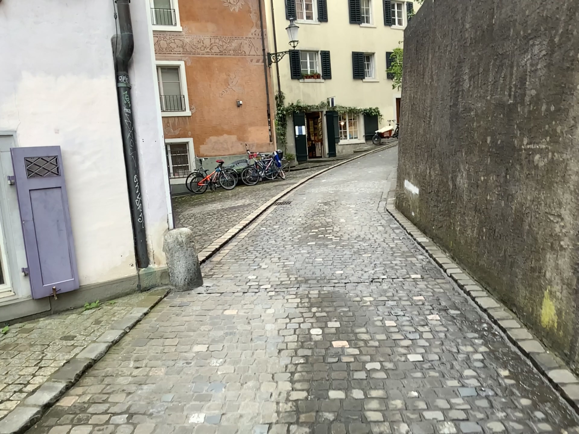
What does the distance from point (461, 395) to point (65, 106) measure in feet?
11.5

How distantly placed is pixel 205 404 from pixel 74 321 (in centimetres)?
163

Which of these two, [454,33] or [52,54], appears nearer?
[52,54]

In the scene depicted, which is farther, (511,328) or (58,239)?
(58,239)

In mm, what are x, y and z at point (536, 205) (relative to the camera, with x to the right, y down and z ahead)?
(1603, -73, 3072)

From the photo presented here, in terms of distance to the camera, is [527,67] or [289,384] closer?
[289,384]

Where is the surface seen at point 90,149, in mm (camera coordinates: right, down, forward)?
(-1606, -563, 3984)

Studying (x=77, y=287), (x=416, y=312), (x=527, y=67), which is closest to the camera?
(x=527, y=67)

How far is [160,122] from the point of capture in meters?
4.39

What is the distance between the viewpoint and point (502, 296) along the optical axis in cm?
359

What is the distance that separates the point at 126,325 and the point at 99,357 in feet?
1.58

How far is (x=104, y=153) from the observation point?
4.07m

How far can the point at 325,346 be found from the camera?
3.19m

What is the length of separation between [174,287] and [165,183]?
0.96 meters

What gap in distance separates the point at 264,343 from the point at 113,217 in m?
1.81

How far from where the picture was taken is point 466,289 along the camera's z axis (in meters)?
4.02

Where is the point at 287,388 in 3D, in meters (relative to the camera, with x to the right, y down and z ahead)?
(0.01, 0.96, 2.69)

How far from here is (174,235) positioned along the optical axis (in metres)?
4.38

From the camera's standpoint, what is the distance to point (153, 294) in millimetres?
4191

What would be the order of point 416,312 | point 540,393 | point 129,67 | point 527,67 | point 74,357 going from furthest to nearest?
1. point 129,67
2. point 416,312
3. point 527,67
4. point 74,357
5. point 540,393

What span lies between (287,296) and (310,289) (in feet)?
0.81

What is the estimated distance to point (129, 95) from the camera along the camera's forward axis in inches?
166

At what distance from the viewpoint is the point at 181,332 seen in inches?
137
